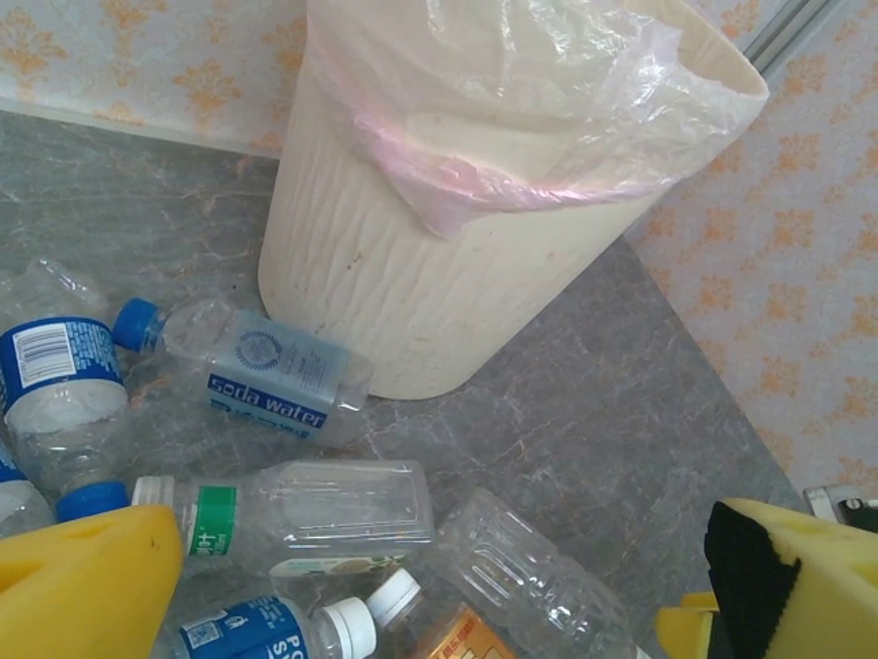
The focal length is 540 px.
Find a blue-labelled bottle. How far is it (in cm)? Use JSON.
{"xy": [257, 370], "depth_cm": 32.9}
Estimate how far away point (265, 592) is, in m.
0.308
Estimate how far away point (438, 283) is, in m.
0.320
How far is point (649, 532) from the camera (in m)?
0.467
